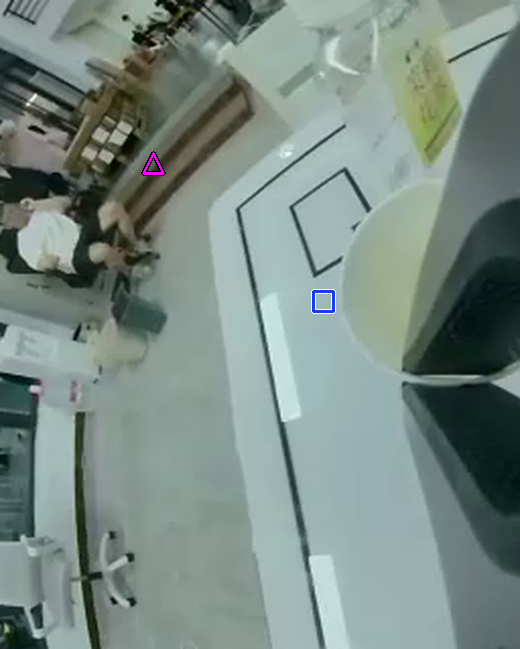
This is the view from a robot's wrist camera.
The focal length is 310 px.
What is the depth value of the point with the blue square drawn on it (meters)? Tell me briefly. Around 0.25m.
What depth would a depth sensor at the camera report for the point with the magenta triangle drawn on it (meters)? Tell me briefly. Around 2.69m.
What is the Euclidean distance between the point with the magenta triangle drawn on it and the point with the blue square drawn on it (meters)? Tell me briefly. approx 3.05m
